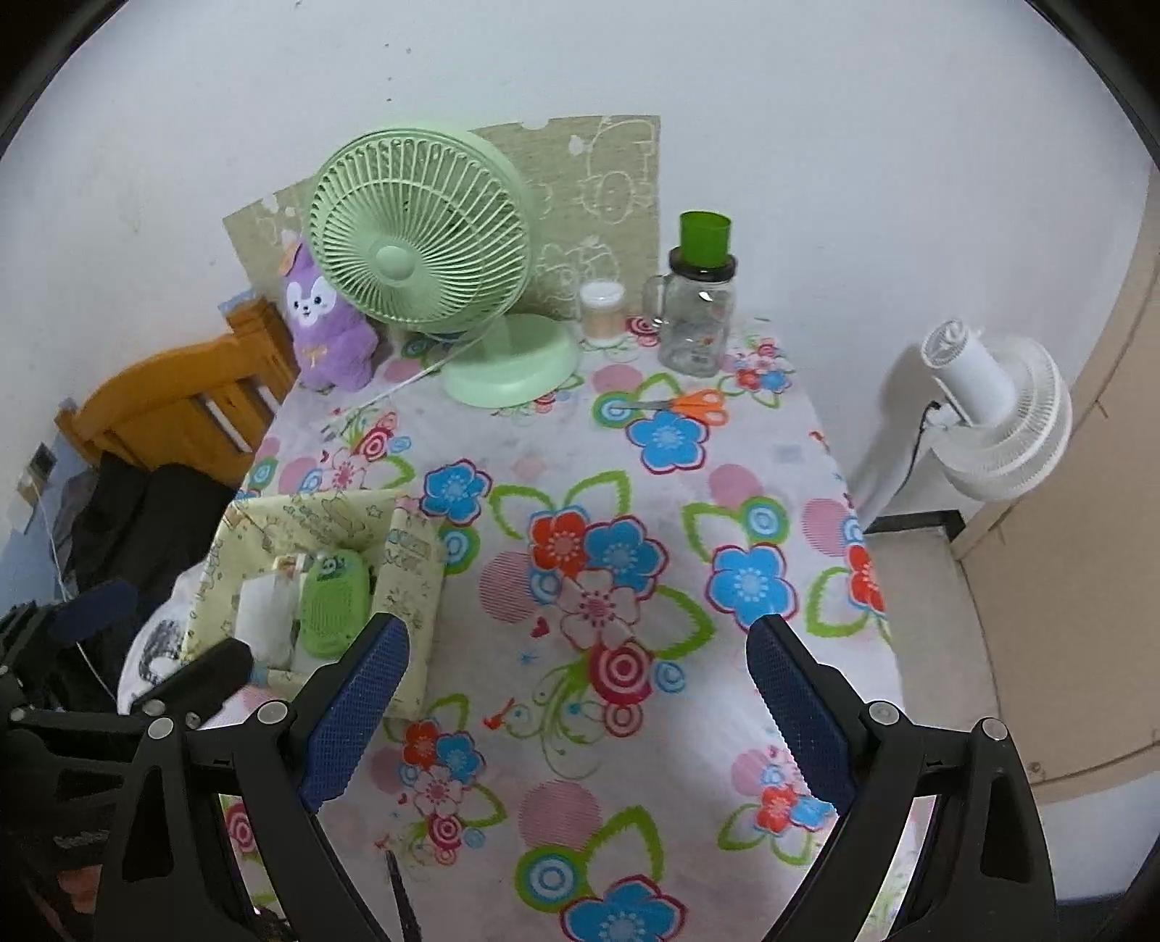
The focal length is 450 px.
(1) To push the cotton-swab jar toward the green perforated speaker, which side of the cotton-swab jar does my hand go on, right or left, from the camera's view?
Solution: right
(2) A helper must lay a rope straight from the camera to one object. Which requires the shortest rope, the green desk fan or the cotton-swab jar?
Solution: the green desk fan
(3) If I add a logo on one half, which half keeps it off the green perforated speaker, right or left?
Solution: right
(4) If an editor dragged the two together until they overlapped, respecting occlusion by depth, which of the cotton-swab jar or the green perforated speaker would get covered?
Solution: the cotton-swab jar
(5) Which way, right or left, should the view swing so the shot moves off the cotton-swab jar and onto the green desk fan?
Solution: left
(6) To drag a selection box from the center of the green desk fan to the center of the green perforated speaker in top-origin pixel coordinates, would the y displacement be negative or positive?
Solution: positive
